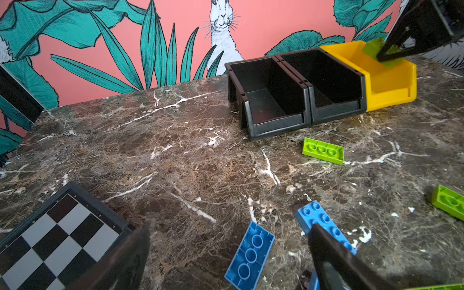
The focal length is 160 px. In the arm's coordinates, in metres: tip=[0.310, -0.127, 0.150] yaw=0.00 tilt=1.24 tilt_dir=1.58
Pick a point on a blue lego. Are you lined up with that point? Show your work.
Blue lego: at (242, 275)
Where the gripper would land, going straight down: (230, 270)
Gap right in the picture ≈ 0.013 m
Gap up in the picture ≈ -0.004 m
Picture right, in the arm's axes = (cos(yaw), sin(yaw)) = (cos(0.00), sin(0.00)) = (1.000, 0.000)
Picture up, in the arm's axes = (-sin(yaw), cos(yaw)) = (0.000, 1.000)
Move = gap right · picture right + gap up · picture up = 0.013 · (1.000, 0.000) + (-0.004) · (0.000, 1.000) = (0.013, -0.004) m
Goal = tip + move = (0.310, -0.127) + (0.013, -0.004) = (0.323, -0.131) m
Distance to move = √(0.013² + (-0.004)²) = 0.014 m
Lined up (within 0.02 m)? 0.014 < 0.02, so yes
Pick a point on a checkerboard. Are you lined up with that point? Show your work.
Checkerboard: at (63, 239)
Where the gripper would land, going straight down: (230, 270)
Gap right in the picture ≈ -0.194 m
Gap up in the picture ≈ 0.029 m
Picture right, in the arm's axes = (cos(yaw), sin(yaw)) = (cos(0.00), sin(0.00)) = (1.000, 0.000)
Picture up, in the arm's axes = (-sin(yaw), cos(yaw)) = (0.000, 1.000)
Move = gap right · picture right + gap up · picture up = -0.194 · (1.000, 0.000) + 0.029 · (0.000, 1.000) = (-0.194, 0.029) m
Goal = tip + move = (0.310, -0.127) + (-0.194, 0.029) = (0.116, -0.098) m
Distance to move = √((-0.194)² + 0.029²) = 0.196 m
Lined up (within 0.02 m)? 0.196 ≥ 0.02, so no
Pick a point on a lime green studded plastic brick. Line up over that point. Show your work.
Lime green studded plastic brick: at (318, 149)
Where the gripper would land, going straight down: (230, 270)
Gap right in the picture ≈ 0.161 m
Gap up in the picture ≈ 0.159 m
Picture right, in the arm's axes = (cos(yaw), sin(yaw)) = (cos(0.00), sin(0.00)) = (1.000, 0.000)
Picture up, in the arm's axes = (-sin(yaw), cos(yaw)) = (0.000, 1.000)
Move = gap right · picture right + gap up · picture up = 0.161 · (1.000, 0.000) + 0.159 · (0.000, 1.000) = (0.161, 0.159) m
Goal = tip + move = (0.310, -0.127) + (0.161, 0.159) = (0.471, 0.032) m
Distance to move = √(0.161² + 0.159²) = 0.226 m
Lined up already (within 0.02 m)? 0.226 ≥ 0.02, so no
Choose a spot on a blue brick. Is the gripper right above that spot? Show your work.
Blue brick: at (311, 214)
Where the gripper would land, going straight down: (230, 270)
Gap right in the picture ≈ 0.108 m
Gap up in the picture ≈ 0.052 m
Picture right, in the arm's axes = (cos(yaw), sin(yaw)) = (cos(0.00), sin(0.00)) = (1.000, 0.000)
Picture up, in the arm's axes = (-sin(yaw), cos(yaw)) = (0.000, 1.000)
Move = gap right · picture right + gap up · picture up = 0.108 · (1.000, 0.000) + 0.052 · (0.000, 1.000) = (0.108, 0.052) m
Goal = tip + move = (0.310, -0.127) + (0.108, 0.052) = (0.418, -0.075) m
Distance to move = √(0.108² + 0.052²) = 0.120 m
Lined up (within 0.02 m)? 0.120 ≥ 0.02, so no
